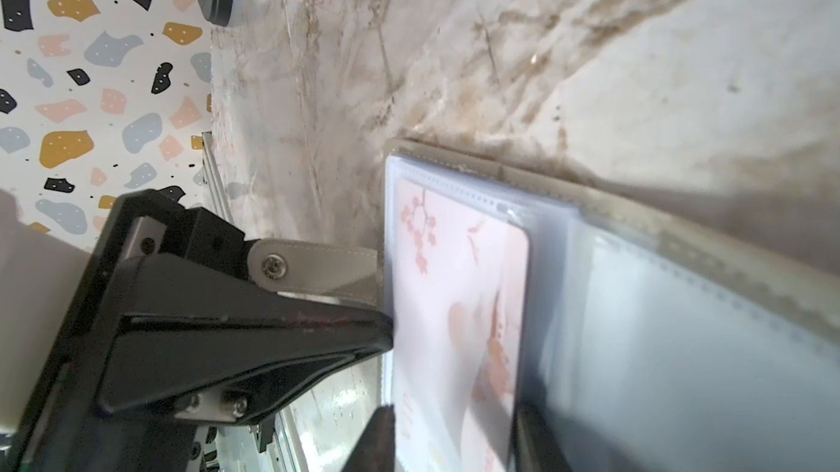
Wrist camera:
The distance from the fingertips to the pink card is 39 mm.
